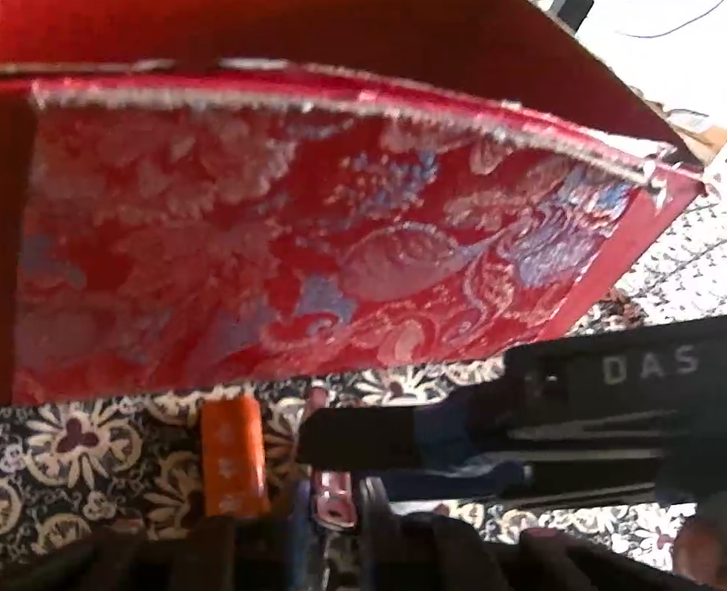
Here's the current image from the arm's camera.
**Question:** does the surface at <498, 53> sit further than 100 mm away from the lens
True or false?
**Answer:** true

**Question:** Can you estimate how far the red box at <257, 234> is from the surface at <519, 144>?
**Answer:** 75 mm

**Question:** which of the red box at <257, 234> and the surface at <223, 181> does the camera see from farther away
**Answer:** the red box at <257, 234>

